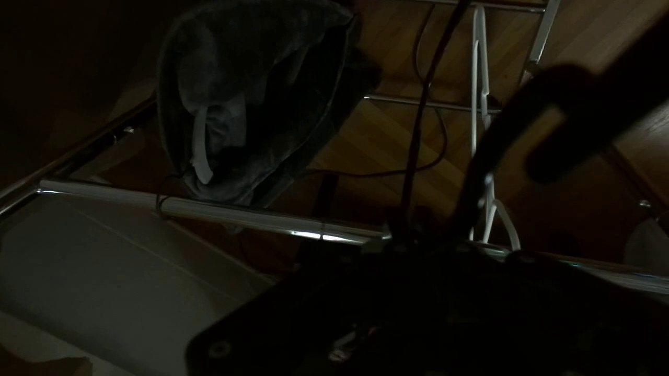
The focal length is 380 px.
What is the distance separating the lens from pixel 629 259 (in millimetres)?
1278

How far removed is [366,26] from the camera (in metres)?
1.053

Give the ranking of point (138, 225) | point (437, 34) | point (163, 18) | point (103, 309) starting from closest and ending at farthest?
point (163, 18) < point (437, 34) < point (103, 309) < point (138, 225)

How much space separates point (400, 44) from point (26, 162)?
3.150 ft

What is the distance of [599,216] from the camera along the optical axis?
1.268 metres

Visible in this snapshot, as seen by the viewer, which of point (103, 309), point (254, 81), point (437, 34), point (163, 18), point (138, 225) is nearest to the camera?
point (254, 81)

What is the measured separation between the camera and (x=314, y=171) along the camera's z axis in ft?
4.305

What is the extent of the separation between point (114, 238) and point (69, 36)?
2.761 feet

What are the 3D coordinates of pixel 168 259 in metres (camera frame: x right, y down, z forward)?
(-0.638, 0.265, 1.448)

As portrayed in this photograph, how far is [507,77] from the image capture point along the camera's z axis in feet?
3.520

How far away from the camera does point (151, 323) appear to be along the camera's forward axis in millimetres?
1258

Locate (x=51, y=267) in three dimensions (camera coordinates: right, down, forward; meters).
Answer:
(-0.877, 0.239, 1.177)

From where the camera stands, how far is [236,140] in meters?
0.544

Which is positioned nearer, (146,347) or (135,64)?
(135,64)

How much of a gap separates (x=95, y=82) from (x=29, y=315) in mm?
713

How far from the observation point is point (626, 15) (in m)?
0.961

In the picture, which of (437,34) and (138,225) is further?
(138,225)

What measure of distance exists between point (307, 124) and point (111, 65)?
1.460 feet

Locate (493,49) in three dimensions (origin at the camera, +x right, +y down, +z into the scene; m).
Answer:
(0.424, -0.380, 1.042)

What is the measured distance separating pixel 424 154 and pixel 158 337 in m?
1.040

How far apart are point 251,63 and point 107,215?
1.218 meters

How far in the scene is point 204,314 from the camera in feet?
4.566
